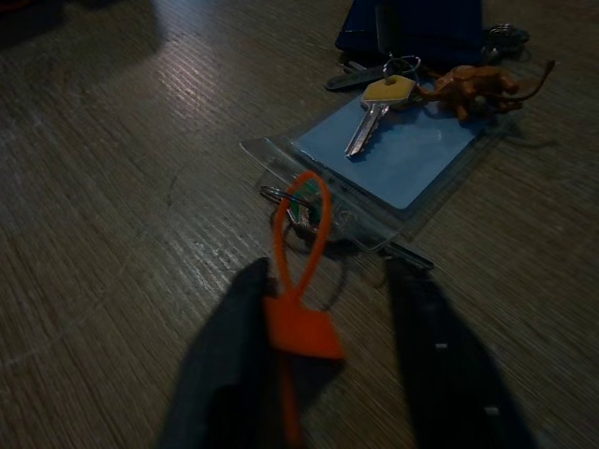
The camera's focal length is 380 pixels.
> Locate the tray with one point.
No tray in view, so I can't say.
> Please report the distance between the lens and the orange loop tag. [cm] Roughly is fine. Tell me briefly.
The camera is 10 centimetres from the orange loop tag.
> Do you see a blue card anywhere? Answer yes or no.
Yes.
> Where along the depth axis is the point at <489, 250>, counting from the camera, in cm? Roughly is fine. Tell me briefly.
I'd say 12 centimetres.
